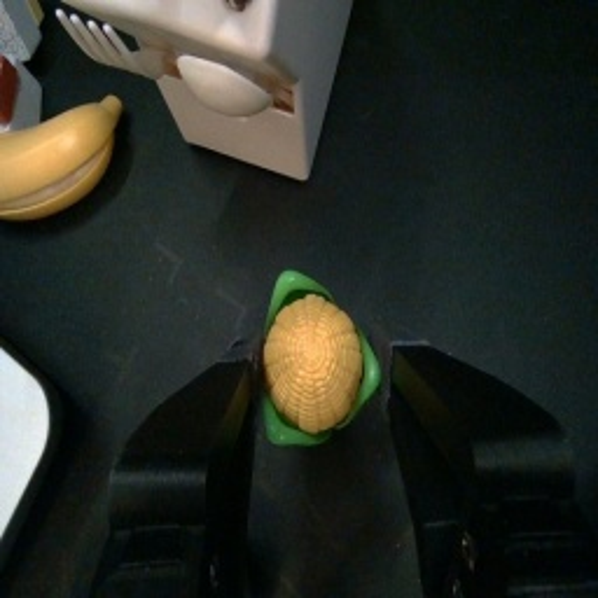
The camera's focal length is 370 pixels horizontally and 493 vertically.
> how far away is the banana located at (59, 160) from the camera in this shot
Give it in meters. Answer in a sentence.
The banana located at (59, 160) sits 0.191 m from the camera.
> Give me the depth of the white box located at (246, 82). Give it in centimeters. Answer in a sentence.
The range from the camera to the white box located at (246, 82) is 11.3 cm.
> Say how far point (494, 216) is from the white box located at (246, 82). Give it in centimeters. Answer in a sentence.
Measured point to point, point (494, 216) and the white box located at (246, 82) are 14.5 cm apart.
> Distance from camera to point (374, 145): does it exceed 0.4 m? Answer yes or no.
No
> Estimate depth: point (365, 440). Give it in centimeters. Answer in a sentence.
The depth of point (365, 440) is 17.9 cm.
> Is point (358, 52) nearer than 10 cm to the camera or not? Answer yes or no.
No
